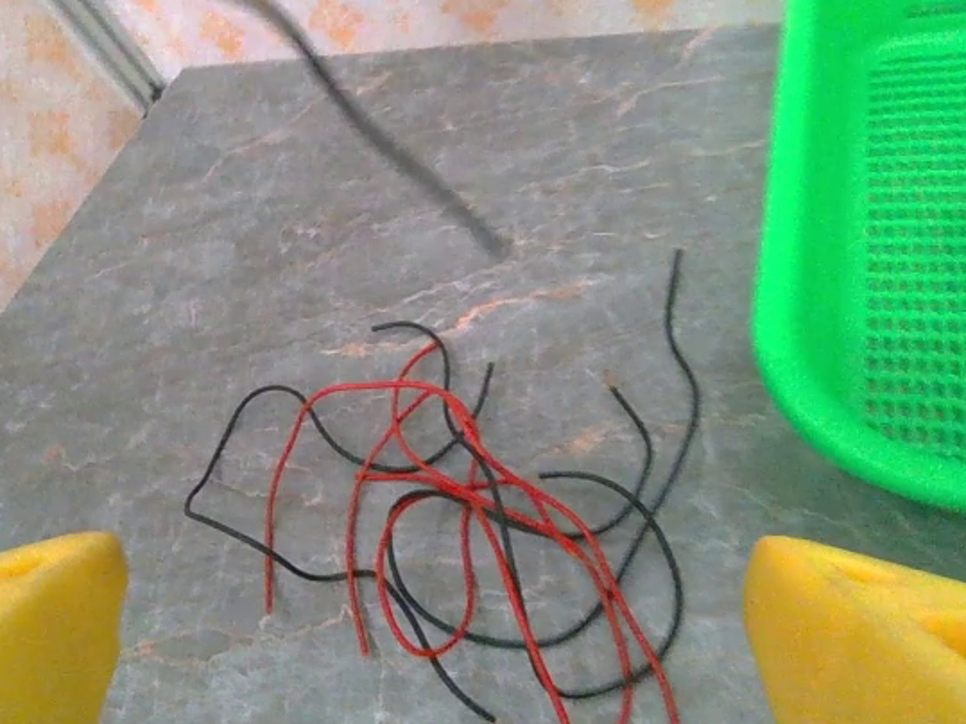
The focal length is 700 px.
how far ahead along the gripper direction is the green basket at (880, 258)
(1) 269 mm (2) 126 mm
Answer: (1) 269 mm
Where's the green basket relative to the claw, left or right?
(1) right (2) left
Answer: (1) right
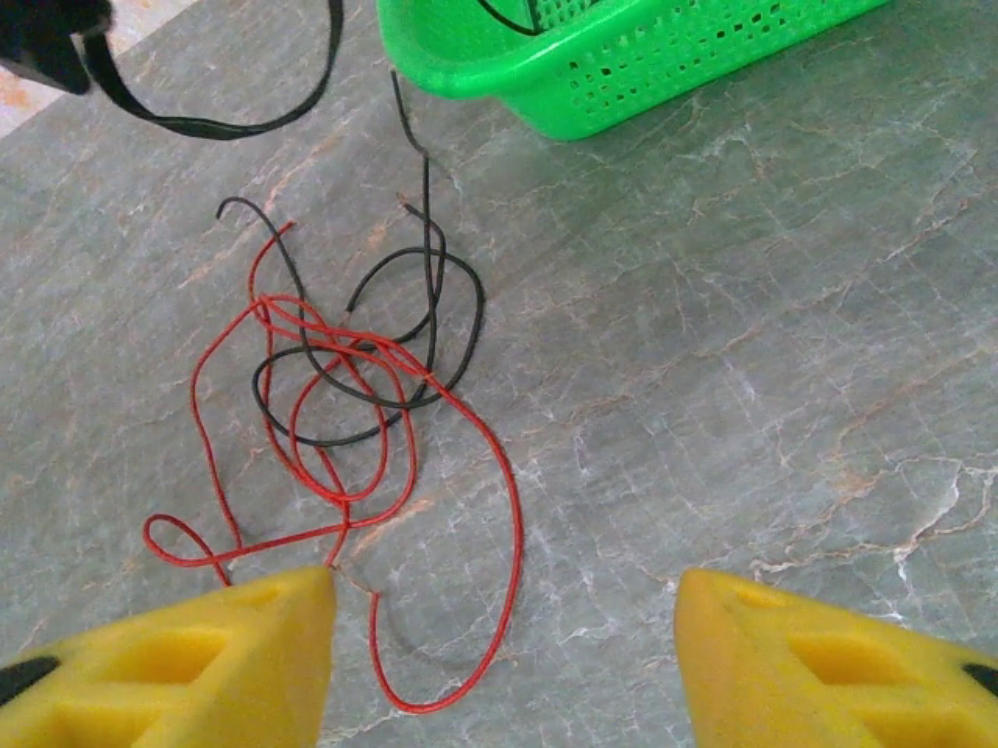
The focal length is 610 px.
how far ahead along the gripper direction is the green basket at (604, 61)
(1) 441 mm (2) 213 mm
Answer: (2) 213 mm
Where's the green basket relative to the claw, left or right?
(1) left (2) right
Answer: (2) right
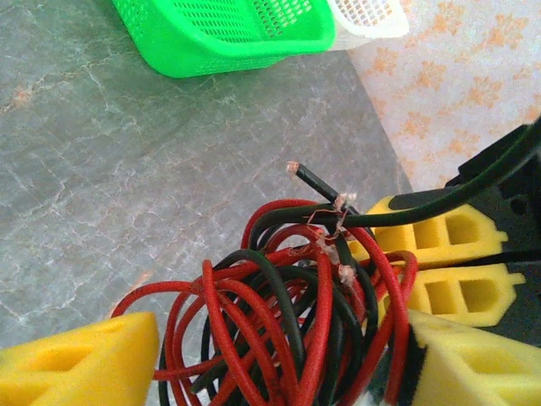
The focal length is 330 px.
how far ahead along the gripper direction is the green basket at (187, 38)
(1) 215 mm (2) 696 mm (3) 387 mm
Answer: (1) 215 mm
Where's the green basket relative to the claw, left or right?
(1) left (2) right
Answer: (1) left
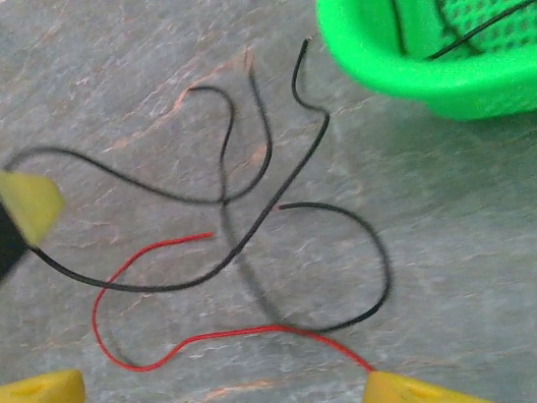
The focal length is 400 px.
how far ahead along the gripper direction is the green basket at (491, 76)
(1) 88 mm (2) 61 mm
Answer: (1) 88 mm
Where's the green basket relative to the claw, left or right?
(1) right (2) left
Answer: (1) right
